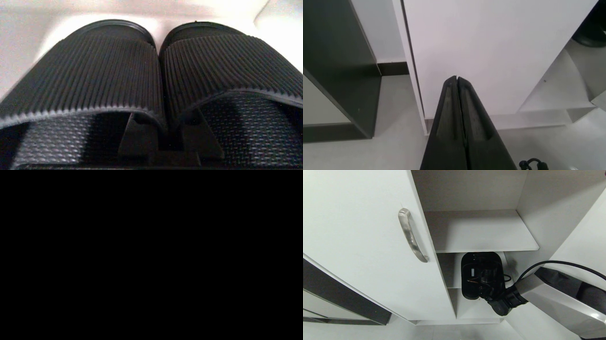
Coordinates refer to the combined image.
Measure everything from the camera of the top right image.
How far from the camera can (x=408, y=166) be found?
0.46 meters

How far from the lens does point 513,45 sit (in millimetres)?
255

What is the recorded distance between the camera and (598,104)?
0.44 meters

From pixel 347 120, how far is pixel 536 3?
0.40 m

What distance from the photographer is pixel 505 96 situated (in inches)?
14.27

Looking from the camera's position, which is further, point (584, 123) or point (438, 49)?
point (584, 123)

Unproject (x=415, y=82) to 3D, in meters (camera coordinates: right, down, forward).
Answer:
(-0.063, -0.004, 0.302)

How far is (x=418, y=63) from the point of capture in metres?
0.27

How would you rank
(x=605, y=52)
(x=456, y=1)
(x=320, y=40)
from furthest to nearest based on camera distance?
1. (x=605, y=52)
2. (x=320, y=40)
3. (x=456, y=1)

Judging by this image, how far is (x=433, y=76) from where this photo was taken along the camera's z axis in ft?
0.96

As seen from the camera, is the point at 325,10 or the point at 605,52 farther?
the point at 605,52

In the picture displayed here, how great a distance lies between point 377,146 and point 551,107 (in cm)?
44.5

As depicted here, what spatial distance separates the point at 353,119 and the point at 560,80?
501 mm

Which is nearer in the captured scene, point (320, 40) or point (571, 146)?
point (320, 40)

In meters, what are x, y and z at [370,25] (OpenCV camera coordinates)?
(-0.216, -0.151, 0.471)

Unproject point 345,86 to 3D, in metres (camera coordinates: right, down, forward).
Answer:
(-0.219, 0.002, 0.365)

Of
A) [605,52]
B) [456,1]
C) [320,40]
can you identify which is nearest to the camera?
[456,1]

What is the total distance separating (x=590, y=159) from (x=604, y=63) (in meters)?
0.26

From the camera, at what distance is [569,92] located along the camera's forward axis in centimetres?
47.0

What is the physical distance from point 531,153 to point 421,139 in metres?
0.30

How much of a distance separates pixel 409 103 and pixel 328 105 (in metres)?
0.26

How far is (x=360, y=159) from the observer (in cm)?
45.9

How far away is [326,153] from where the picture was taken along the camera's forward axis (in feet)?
1.51
